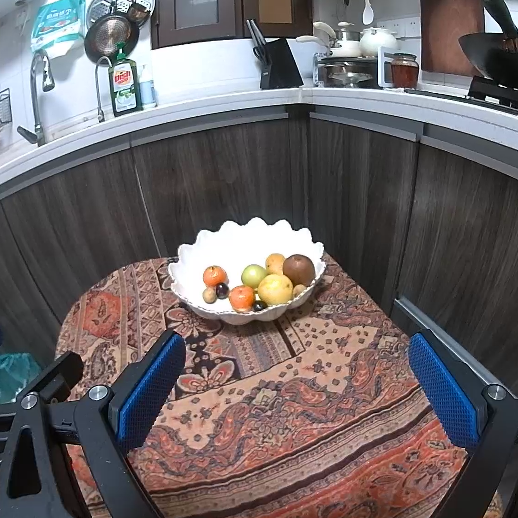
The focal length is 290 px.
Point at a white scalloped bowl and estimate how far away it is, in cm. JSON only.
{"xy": [235, 246], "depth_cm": 59.9}
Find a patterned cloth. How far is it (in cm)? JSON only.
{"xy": [296, 423], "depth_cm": 30.8}
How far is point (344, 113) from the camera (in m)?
0.542
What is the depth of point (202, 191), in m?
0.676
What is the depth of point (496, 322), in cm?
35.1
